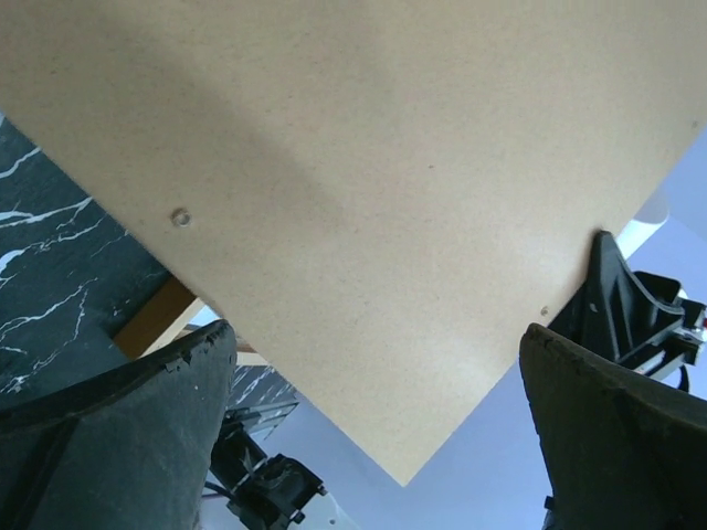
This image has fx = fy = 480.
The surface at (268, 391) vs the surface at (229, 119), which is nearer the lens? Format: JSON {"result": "surface at (229, 119)"}
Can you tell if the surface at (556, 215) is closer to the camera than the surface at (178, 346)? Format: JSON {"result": false}
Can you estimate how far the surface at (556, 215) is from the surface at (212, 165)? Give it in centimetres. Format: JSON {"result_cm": 17.4}
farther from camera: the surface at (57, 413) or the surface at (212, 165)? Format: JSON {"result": "surface at (212, 165)"}
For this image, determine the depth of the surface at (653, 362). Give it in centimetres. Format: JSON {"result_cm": 28.8}
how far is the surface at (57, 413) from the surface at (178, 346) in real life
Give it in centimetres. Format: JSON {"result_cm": 4.1}
